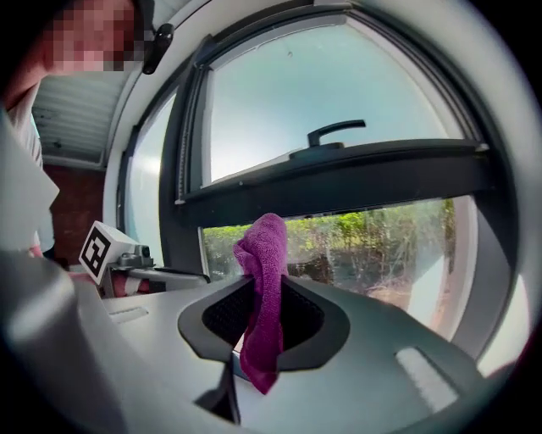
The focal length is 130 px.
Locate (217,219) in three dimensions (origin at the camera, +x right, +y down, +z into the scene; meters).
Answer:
(-0.129, 0.016, 0.314)

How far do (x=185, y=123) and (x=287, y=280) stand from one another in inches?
22.59

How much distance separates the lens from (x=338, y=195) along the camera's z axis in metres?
0.199

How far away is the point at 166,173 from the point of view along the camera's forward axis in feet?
1.117

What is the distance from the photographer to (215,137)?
39.6cm

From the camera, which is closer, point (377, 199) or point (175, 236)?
point (377, 199)

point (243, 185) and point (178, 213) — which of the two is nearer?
point (243, 185)

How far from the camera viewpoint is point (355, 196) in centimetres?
18.8

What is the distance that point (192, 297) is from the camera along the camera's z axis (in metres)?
0.060

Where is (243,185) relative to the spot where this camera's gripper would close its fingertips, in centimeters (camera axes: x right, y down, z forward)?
(-4.3, -11.1, 14.8)

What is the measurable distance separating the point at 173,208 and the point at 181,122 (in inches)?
13.03

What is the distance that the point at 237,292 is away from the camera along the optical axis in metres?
0.077

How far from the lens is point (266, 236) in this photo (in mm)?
110

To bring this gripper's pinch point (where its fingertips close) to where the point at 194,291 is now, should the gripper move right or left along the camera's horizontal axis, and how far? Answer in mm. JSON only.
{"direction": "left", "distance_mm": 39}

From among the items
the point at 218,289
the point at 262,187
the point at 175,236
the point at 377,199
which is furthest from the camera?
the point at 175,236

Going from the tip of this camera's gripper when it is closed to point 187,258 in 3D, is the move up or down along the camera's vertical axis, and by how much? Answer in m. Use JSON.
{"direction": "down", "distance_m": 0.093}

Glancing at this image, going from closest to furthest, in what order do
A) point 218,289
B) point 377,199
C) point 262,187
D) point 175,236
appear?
point 218,289
point 377,199
point 262,187
point 175,236

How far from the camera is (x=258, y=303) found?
9.2 centimetres

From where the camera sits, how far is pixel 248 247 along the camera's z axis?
109 millimetres

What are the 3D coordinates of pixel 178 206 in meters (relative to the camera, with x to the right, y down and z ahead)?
(-0.287, -0.023, 0.363)

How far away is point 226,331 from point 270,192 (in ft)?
0.713

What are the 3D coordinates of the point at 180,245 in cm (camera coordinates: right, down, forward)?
(-27.9, 10.1, 36.1)

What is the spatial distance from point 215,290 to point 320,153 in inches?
8.71

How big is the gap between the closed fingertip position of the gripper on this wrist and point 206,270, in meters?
0.418

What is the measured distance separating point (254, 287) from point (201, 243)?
16.17 inches

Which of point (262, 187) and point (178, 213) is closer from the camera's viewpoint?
point (262, 187)

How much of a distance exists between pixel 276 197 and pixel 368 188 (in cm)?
16.2
